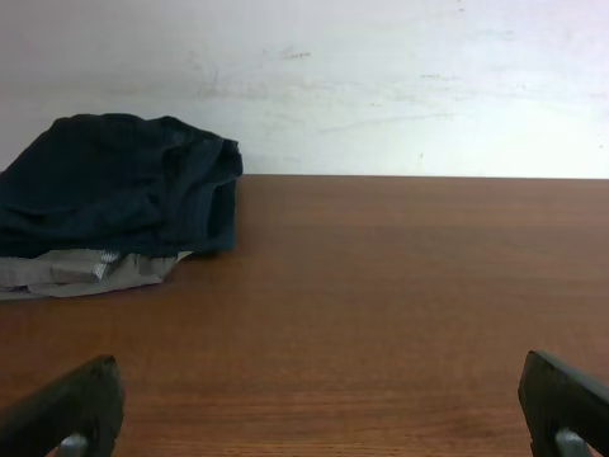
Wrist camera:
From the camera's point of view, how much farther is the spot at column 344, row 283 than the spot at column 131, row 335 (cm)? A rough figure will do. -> 6 cm.
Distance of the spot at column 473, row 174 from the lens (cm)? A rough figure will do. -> 62 cm.
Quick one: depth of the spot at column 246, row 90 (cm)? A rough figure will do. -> 58 cm.
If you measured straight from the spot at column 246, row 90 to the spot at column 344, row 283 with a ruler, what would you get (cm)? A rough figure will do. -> 32 cm.
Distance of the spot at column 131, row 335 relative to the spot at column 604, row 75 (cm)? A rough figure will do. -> 65 cm.
